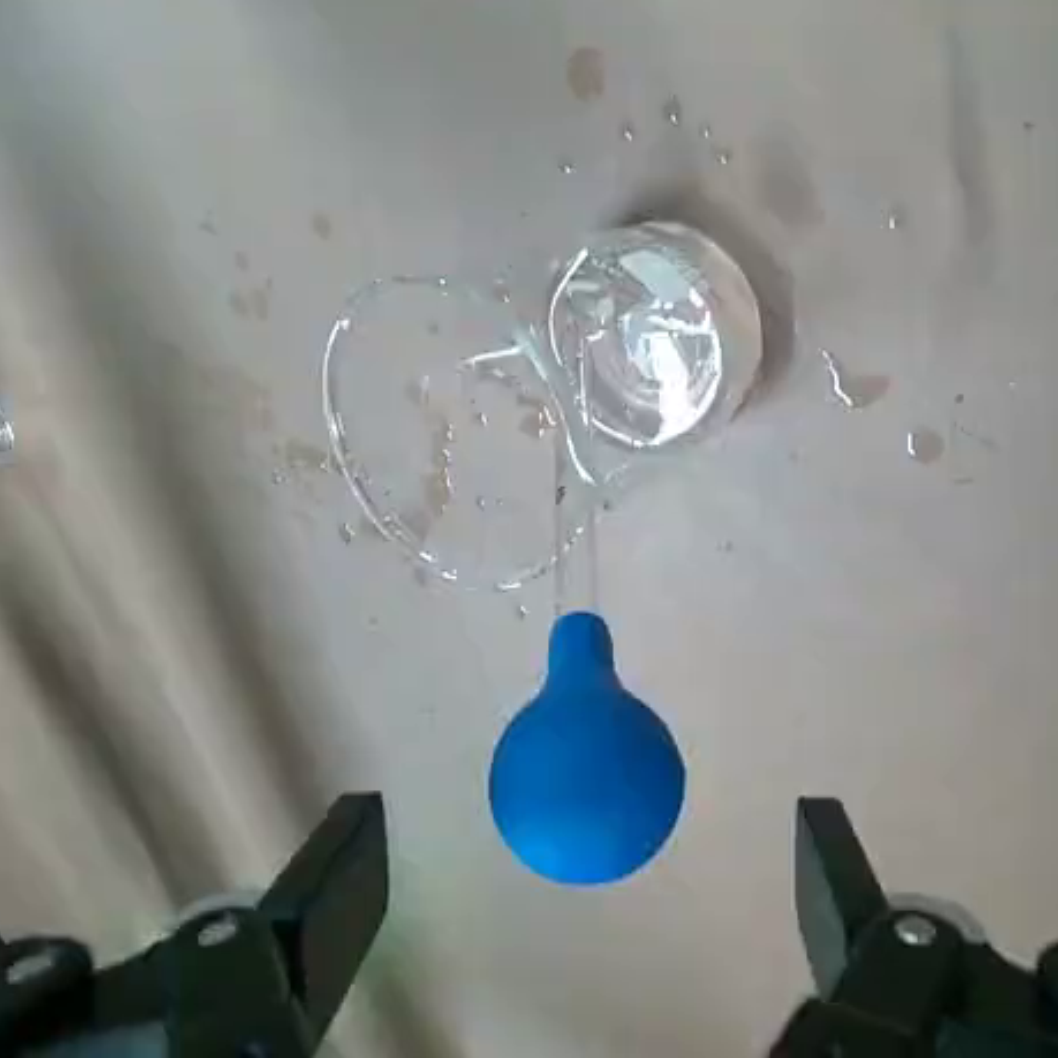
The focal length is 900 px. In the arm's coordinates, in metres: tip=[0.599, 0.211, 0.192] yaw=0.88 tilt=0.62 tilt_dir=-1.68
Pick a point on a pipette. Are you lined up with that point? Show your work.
Pipette: pixel (588, 771)
Where the gripper would land if it went straight down: (595, 821)
Offset right in the image ≈ 0.003 m
Offset up in the image ≈ 0.017 m
Image right, in the arm's axes = (cos(yaw), sin(yaw)) = (cos(0.88), sin(0.88)) = (0.637, 0.771)
Image up, in the arm's axes = (-sin(yaw), cos(yaw)) = (-0.771, 0.637)
Move = offset right × image right + offset up × image up = 0.003 × (0.637, 0.771) + 0.017 × (-0.771, 0.637) = (-0.011, 0.013) m
New position = tip + move = (0.599, 0.211) + (-0.011, 0.013) = (0.588, 0.224) m
Length of the move = √((-0.011)² + 0.013²) = 0.017 m
Lined up (within 0.02 m)? 0.017 < 0.02, so yes
